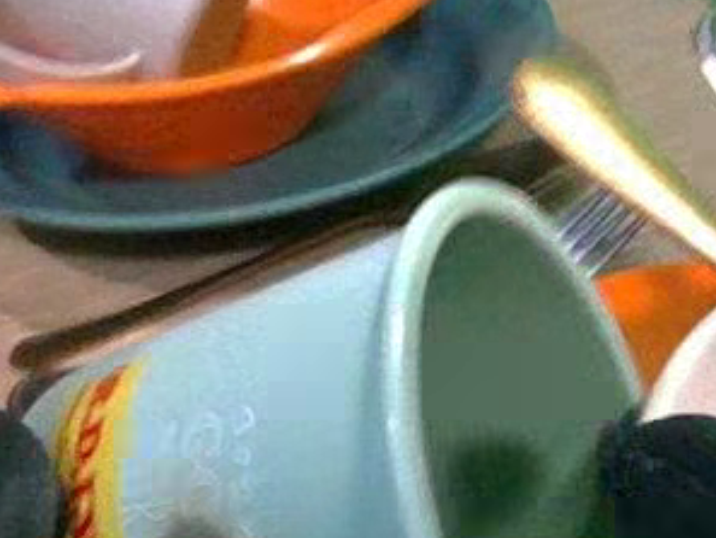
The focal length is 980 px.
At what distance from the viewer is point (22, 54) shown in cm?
29.1

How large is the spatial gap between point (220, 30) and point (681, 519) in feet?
0.886

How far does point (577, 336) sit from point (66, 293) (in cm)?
19.1

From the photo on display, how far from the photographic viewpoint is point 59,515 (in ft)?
0.388

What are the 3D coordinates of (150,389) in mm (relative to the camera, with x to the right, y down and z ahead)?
(-26, 15, 120)

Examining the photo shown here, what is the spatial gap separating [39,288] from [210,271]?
2.06 inches

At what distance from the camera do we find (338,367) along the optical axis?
0.336 ft

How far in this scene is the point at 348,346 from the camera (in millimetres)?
103

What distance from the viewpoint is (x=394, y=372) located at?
95mm

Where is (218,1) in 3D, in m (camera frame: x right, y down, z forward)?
(-0.045, -0.084, 0.315)

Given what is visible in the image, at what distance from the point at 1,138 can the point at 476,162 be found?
0.554 ft

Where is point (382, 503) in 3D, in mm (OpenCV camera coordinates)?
(2, 23, 93)

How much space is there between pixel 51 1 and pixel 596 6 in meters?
0.227

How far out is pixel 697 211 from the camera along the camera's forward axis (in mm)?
181

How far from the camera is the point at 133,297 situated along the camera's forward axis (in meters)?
0.278

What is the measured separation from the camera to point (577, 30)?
402 millimetres

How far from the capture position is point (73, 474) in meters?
0.120

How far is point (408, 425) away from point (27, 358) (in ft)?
0.632
